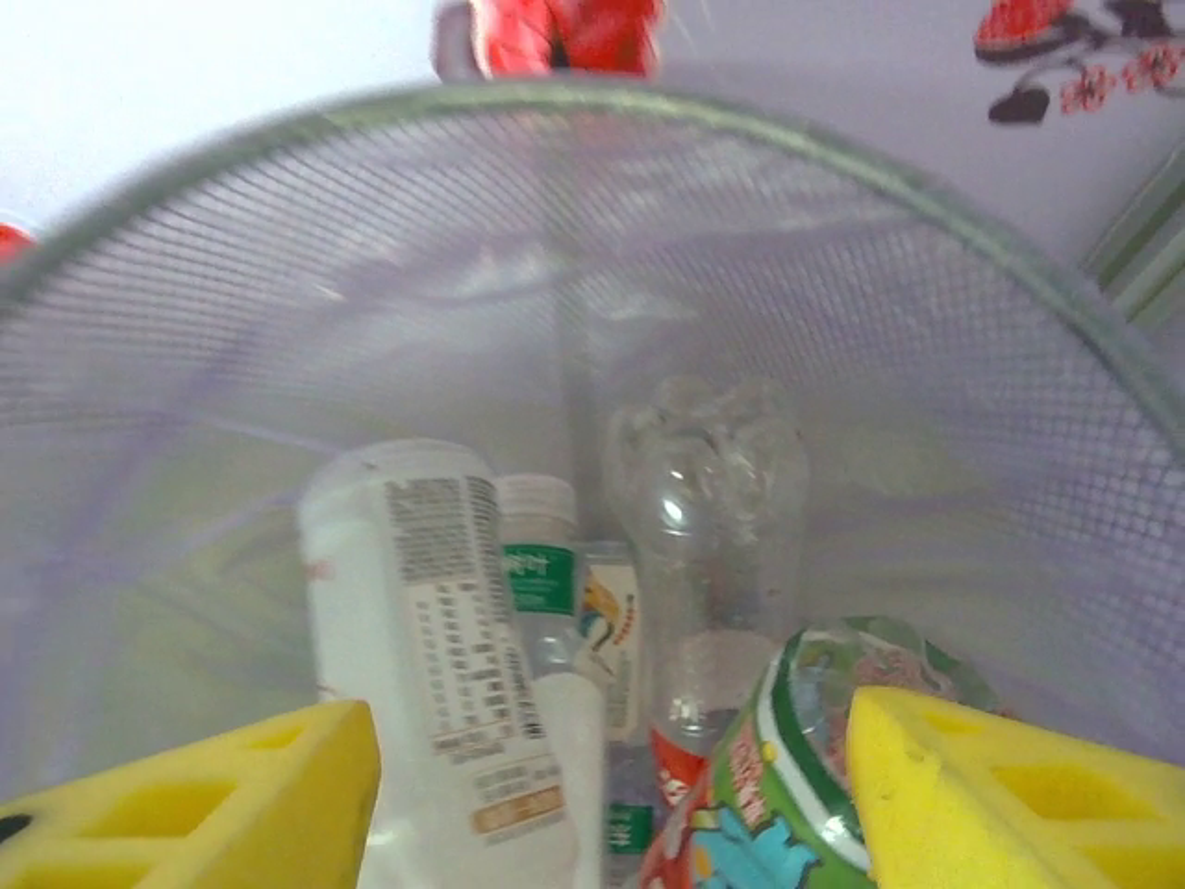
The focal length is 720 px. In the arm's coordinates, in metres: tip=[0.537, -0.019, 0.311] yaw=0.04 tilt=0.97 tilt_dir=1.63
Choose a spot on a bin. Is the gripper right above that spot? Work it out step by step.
Bin: pixel (478, 263)
Going straight down, the gripper lands at: (628, 824)
Error right in the image ≈ -0.035 m
Error up in the image ≈ 0.129 m
Image right, in the arm's axes = (cos(yaw), sin(yaw)) = (cos(0.04), sin(0.04)) = (0.999, 0.040)
Image up, in the arm's axes = (-sin(yaw), cos(yaw)) = (-0.040, 0.999)
Move = error right * image right + error up * image up = -0.035 * (0.999, 0.040) + 0.129 * (-0.040, 0.999) = (-0.040, 0.127) m
Target = tip + move = (0.537, -0.019) + (-0.040, 0.127) = (0.497, 0.108) m
Length of the move = sqrt((-0.040)^2 + 0.127^2) = 0.133 m
Lined up (within 0.02 m)? 0.133 >= 0.02, so no
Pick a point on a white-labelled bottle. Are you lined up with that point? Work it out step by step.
White-labelled bottle: pixel (417, 639)
Going straight down, the gripper lands at: (628, 824)
Error right in the image ≈ -0.059 m
Error up in the image ≈ 0.043 m
Image right, in the arm's axes = (cos(yaw), sin(yaw)) = (cos(0.04), sin(0.04)) = (0.999, 0.040)
Image up, in the arm's axes = (-sin(yaw), cos(yaw)) = (-0.040, 0.999)
Move = error right * image right + error up * image up = -0.059 * (0.999, 0.040) + 0.043 * (-0.040, 0.999) = (-0.061, 0.041) m
Target = tip + move = (0.537, -0.019) + (-0.061, 0.041) = (0.476, 0.022) m
Length of the move = sqrt((-0.061)^2 + 0.041^2) = 0.073 m
Lined up (within 0.02 m)? 0.073 >= 0.02, so no
